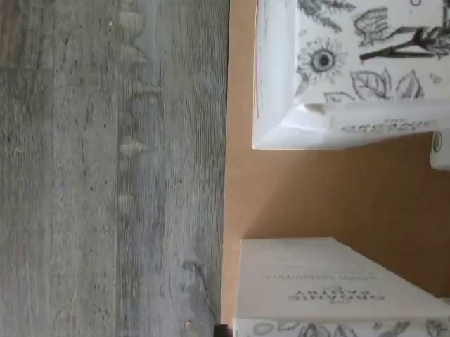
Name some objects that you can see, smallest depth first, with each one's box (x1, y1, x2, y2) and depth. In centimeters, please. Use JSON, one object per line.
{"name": "white printed box", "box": [252, 0, 450, 149], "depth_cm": 11.9}
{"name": "white printed box", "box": [233, 238, 450, 337], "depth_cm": 15.1}
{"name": "brown cardboard sheet", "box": [221, 0, 450, 324], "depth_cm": 30.3}

